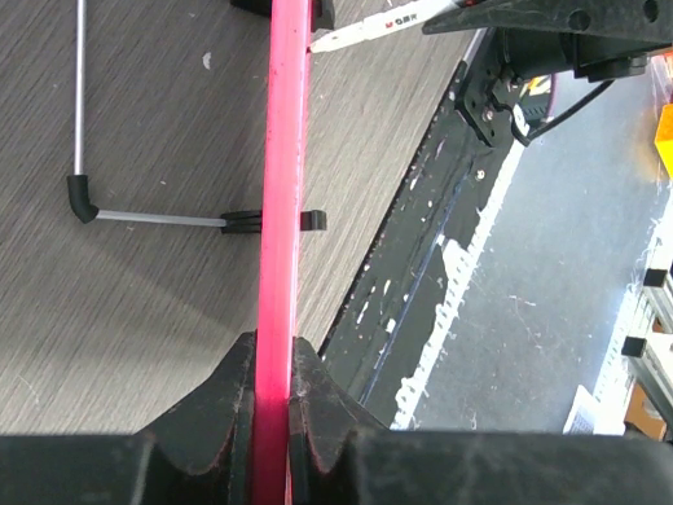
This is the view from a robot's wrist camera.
<question>is point 580,258 further away than 300 mm from cam
Answer yes or no.</question>
<answer>yes</answer>
<question>the depth at point 592,374 in mm? Tell me briefly.</question>
<answer>It's 758 mm away.</answer>
<question>So how far is point 49,124 from point 592,374 in mm? Tell me briefly.</question>
<answer>I'd say 715 mm.</answer>
<question>Say the depth of point 49,124. (in mm) Tell me briefly.</question>
<answer>Roughly 283 mm from the viewpoint.</answer>
<question>which is deeper point 89,351 or point 287,268
Tell me briefly.</question>
<answer>Point 89,351, I'd say.</answer>
<question>closest to cam between point 502,211 and point 563,330? Tell me briefly.</question>
<answer>The closer one is point 502,211.</answer>
<question>dist point 580,258 to point 287,268 in mm? Tell me briefly.</question>
<answer>Approximately 688 mm.</answer>
